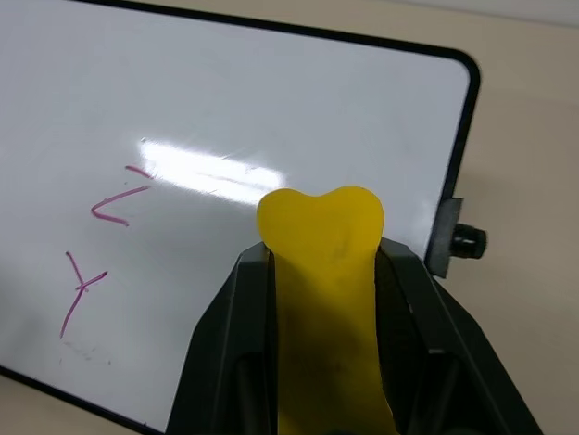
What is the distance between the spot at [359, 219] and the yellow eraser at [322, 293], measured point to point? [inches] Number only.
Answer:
0.8
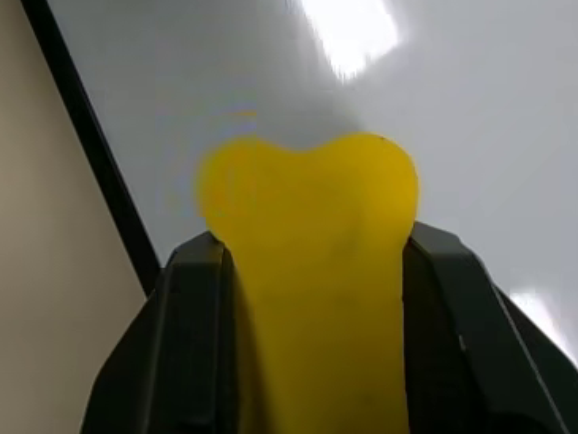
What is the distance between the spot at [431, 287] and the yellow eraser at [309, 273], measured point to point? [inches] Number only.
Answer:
0.7
